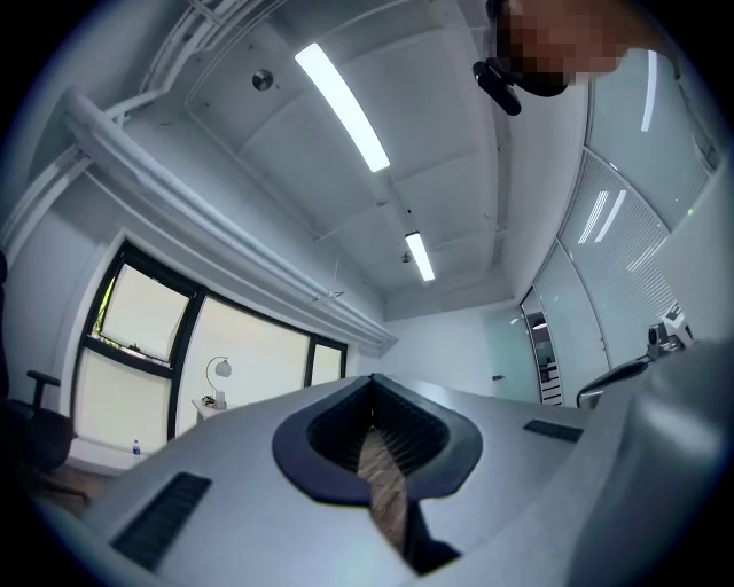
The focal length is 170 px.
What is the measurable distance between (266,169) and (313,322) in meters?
2.191

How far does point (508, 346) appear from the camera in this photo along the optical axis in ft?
8.894

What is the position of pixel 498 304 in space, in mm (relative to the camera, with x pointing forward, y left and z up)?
(3160, -2760, -245)

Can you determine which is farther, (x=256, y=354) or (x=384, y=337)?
(x=384, y=337)

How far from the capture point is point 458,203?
7.727ft

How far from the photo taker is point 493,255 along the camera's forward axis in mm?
3330

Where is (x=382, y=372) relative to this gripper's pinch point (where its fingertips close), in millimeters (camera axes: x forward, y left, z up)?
(3646, -328, -1767)

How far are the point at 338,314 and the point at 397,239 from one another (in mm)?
1657

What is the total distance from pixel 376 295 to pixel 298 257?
246.1 centimetres

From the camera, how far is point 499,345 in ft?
9.237

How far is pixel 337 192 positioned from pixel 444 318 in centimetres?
323.8

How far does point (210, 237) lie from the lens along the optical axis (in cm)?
107.0

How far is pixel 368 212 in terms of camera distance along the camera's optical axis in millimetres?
2286

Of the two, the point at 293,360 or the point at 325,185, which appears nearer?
the point at 325,185

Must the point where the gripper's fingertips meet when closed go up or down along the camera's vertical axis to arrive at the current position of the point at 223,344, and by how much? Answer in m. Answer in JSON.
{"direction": "down", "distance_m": 0.503}

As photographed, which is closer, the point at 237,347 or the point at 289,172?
the point at 237,347

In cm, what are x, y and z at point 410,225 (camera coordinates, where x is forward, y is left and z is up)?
(263.2, -67.6, 108.6)

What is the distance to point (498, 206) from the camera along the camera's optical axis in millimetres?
2323

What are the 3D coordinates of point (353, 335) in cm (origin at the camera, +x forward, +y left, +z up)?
(322.3, 26.6, -80.9)

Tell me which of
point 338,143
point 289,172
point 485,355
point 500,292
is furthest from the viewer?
point 500,292

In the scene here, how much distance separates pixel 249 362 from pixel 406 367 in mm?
2996

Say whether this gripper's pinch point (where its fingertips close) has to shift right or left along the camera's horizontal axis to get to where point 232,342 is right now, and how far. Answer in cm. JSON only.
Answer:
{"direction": "left", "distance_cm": 151.5}

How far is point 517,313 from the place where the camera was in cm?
287.1

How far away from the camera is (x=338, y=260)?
10.046 feet

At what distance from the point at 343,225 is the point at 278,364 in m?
2.148

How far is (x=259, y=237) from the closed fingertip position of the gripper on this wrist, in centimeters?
205.9

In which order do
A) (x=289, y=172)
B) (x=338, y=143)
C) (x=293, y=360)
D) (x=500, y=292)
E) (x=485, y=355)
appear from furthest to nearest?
1. (x=500, y=292)
2. (x=485, y=355)
3. (x=293, y=360)
4. (x=289, y=172)
5. (x=338, y=143)
